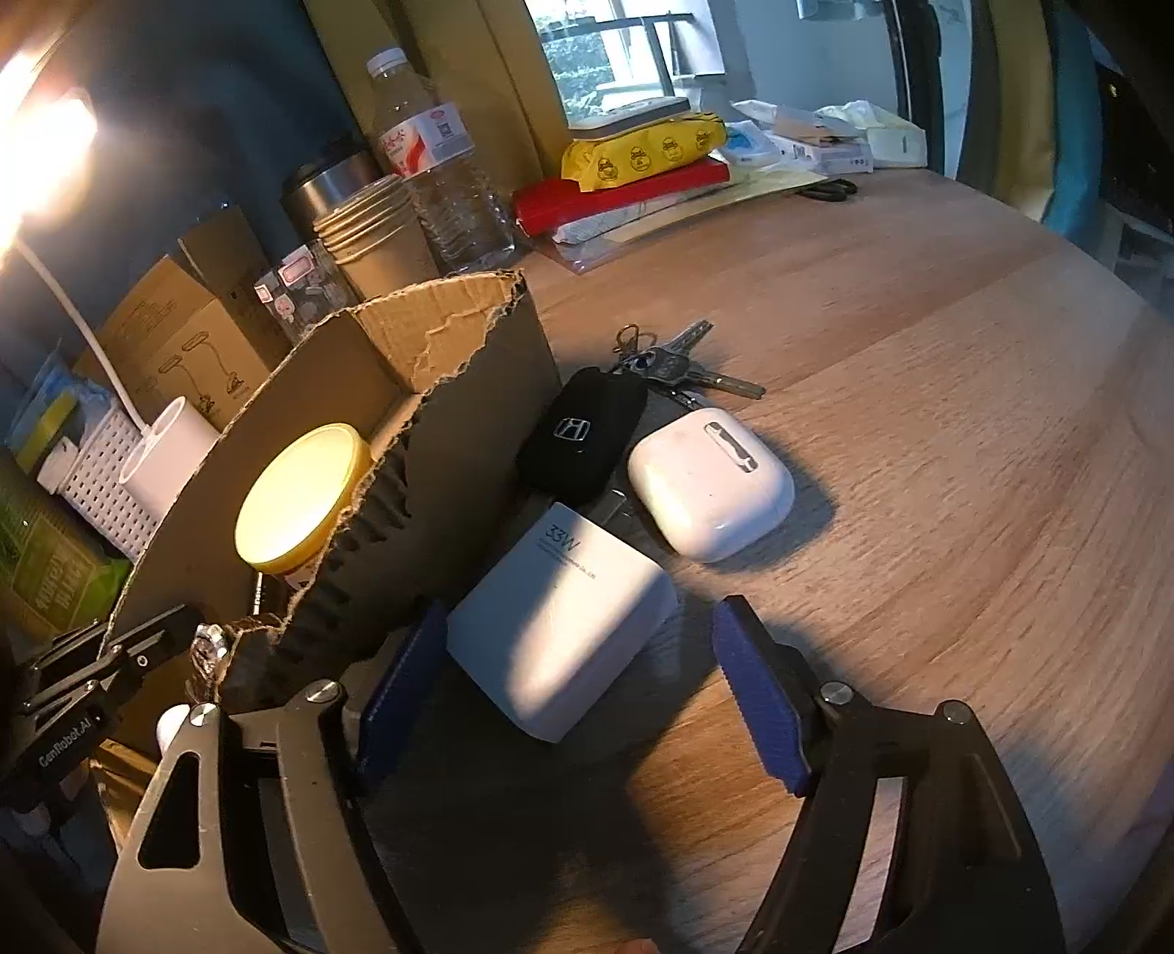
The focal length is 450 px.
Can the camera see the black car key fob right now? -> Yes
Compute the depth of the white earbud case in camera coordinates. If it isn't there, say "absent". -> Roughly 13.3 cm
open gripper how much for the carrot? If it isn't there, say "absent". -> absent
